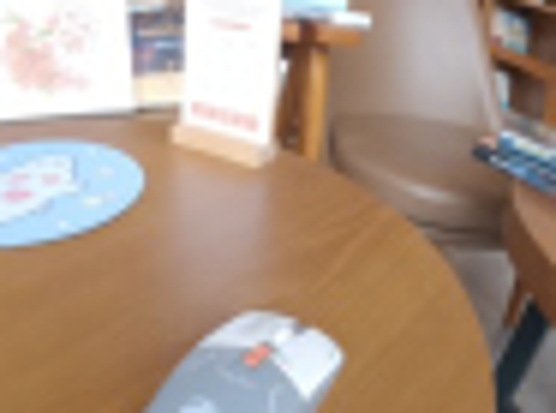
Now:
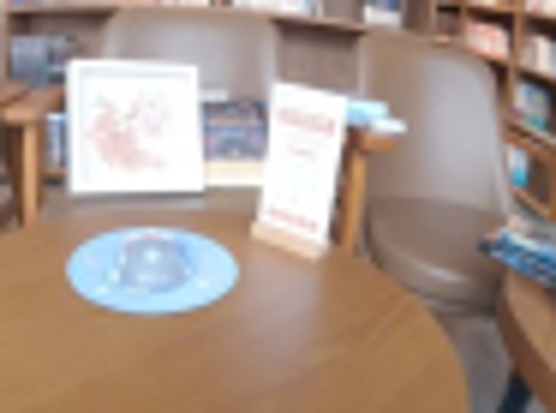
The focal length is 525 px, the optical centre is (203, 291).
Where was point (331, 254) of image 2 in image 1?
[279, 160]
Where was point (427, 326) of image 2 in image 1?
[417, 247]
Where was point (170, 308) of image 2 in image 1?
[39, 236]
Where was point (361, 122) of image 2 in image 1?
[317, 15]
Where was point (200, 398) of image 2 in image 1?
[53, 369]
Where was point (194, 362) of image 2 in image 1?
[56, 311]
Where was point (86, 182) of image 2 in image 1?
out of view
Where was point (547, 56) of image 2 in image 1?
out of view
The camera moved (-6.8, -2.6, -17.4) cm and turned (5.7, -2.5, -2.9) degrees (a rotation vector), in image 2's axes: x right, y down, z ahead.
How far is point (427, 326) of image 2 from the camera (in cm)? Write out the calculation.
Match in image 1: (417, 247)
Lens distortion: too large to triangulate
Depth ≈ 56.2 cm
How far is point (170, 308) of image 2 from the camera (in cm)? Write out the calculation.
Match in image 1: (39, 236)
Lens distortion: too large to triangulate
Depth ≈ 55.2 cm
